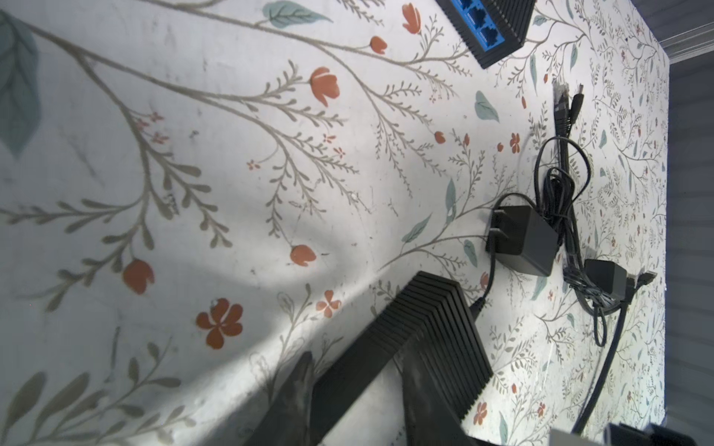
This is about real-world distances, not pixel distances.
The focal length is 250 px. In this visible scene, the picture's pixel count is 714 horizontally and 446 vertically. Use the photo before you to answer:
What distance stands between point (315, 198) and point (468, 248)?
0.12m

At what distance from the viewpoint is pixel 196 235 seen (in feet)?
0.30

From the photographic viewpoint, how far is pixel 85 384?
3.07 inches

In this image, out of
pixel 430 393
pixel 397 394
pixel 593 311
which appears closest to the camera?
pixel 430 393

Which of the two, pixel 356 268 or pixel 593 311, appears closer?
pixel 356 268

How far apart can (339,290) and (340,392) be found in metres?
0.04

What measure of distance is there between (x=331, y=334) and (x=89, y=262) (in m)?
0.09

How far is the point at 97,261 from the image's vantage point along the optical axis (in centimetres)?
7.9

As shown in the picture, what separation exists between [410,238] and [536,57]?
21.2 centimetres

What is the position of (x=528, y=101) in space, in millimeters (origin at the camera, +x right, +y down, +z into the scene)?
(150, -100, 219)

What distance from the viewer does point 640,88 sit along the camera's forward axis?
405mm

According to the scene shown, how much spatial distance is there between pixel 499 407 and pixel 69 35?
30.6 cm

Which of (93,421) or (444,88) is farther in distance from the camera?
(444,88)

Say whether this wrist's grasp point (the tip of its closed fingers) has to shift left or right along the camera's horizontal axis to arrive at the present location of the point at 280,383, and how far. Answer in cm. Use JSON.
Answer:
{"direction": "left", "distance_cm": 3.3}

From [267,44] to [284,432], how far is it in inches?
4.99

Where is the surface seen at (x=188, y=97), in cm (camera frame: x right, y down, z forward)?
(-6.1, -4.2, 9.1)

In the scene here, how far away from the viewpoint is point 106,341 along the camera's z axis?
80 millimetres

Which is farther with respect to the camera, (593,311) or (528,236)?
(593,311)

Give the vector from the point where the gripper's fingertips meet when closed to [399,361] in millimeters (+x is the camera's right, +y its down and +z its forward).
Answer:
(19, 6, 16)

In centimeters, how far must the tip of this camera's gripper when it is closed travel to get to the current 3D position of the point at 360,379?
1.8

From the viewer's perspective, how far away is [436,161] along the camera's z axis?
15.9 centimetres

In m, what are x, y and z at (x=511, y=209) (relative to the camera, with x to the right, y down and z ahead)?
(0.111, -0.009, 0.180)

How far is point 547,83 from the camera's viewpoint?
0.780 feet

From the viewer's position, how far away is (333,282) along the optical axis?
0.402 feet

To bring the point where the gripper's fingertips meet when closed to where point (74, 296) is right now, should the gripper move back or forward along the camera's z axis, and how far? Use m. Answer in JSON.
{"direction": "back", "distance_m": 0.018}

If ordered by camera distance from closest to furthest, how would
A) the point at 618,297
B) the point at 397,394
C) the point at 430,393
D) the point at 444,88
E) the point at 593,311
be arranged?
the point at 430,393 < the point at 397,394 < the point at 444,88 < the point at 618,297 < the point at 593,311

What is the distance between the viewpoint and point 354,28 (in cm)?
12.6
